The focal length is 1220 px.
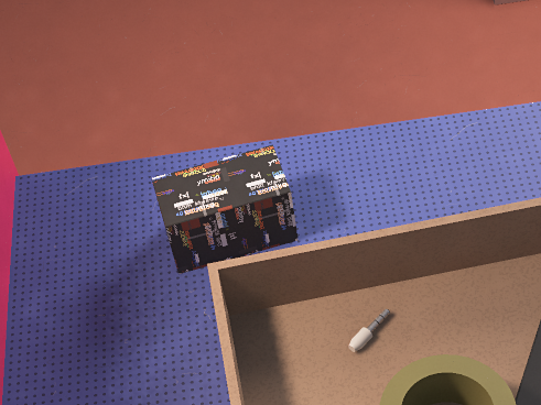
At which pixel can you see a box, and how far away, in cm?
(226, 208), 112.8 cm

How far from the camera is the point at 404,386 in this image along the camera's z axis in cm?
101.1

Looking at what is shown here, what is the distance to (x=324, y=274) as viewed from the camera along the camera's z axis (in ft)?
3.653

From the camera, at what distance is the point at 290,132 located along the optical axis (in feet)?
7.020

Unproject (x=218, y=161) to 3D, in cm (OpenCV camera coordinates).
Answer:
(-5.0, -4.0, 116.8)

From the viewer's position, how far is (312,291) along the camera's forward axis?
112.9cm

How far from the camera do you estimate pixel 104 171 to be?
1279 mm

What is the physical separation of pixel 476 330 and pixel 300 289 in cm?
16.4

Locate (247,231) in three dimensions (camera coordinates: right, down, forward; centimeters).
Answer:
(-2.2, 2.8, 115.8)

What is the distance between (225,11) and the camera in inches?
93.21

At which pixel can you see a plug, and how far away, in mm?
(366, 332), 1093 mm

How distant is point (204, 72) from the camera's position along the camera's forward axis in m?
2.264

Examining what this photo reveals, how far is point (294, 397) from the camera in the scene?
107.1cm
